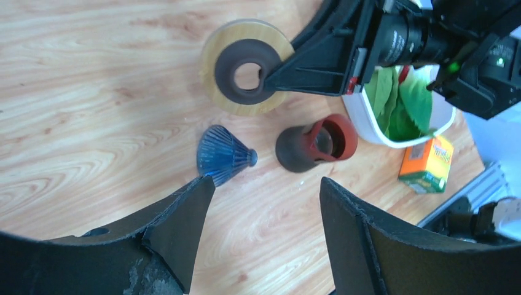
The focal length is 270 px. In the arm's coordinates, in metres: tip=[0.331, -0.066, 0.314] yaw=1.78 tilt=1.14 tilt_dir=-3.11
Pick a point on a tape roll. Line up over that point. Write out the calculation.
Tape roll: at (246, 41)
Going straight down, the gripper lands at: (191, 197)
Gap right in the image ~ 0.010 m
Gap up in the image ~ 0.137 m
Image right, in the arm's axes = (cos(yaw), sin(yaw)) = (cos(1.78), sin(1.78)) = (-0.208, 0.978)
Image up, in the arm's axes = (-sin(yaw), cos(yaw)) = (-0.978, -0.208)
Move = gap right * image right + gap up * image up = 0.010 * (-0.208, 0.978) + 0.137 * (-0.978, -0.208) = (-0.136, -0.019) m
Goal = tip + move = (0.331, -0.066) + (-0.136, -0.019) = (0.195, -0.085) m
Length of the move = sqrt((-0.136)**2 + (-0.019)**2) = 0.137 m
Lined up to begin with (within 0.02 m)? 0.137 >= 0.02, so no
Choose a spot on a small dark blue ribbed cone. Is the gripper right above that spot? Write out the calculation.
Small dark blue ribbed cone: at (225, 156)
Going straight down, the gripper lands at: (191, 197)
Gap right in the image ~ 0.040 m
Gap up in the image ~ 0.063 m
Image right, in the arm's axes = (cos(yaw), sin(yaw)) = (cos(1.78), sin(1.78)) = (-0.208, 0.978)
Image up, in the arm's axes = (-sin(yaw), cos(yaw)) = (-0.978, -0.208)
Move = gap right * image right + gap up * image up = 0.040 * (-0.208, 0.978) + 0.063 * (-0.978, -0.208) = (-0.070, 0.026) m
Goal = tip + move = (0.331, -0.066) + (-0.070, 0.026) = (0.261, -0.040) m
Length of the move = sqrt((-0.070)**2 + 0.026**2) = 0.075 m
Lined up (within 0.02 m)? 0.075 >= 0.02, so no
